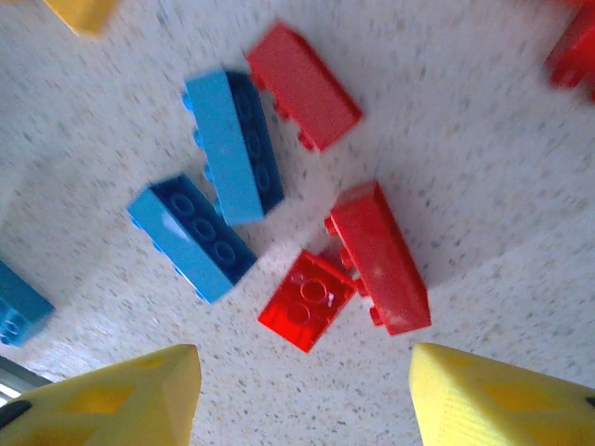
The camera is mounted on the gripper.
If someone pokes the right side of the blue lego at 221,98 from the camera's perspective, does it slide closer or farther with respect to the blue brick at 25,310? closer
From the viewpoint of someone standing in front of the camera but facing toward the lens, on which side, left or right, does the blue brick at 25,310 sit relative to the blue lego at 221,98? right
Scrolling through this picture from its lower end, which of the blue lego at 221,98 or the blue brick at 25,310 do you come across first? the blue brick
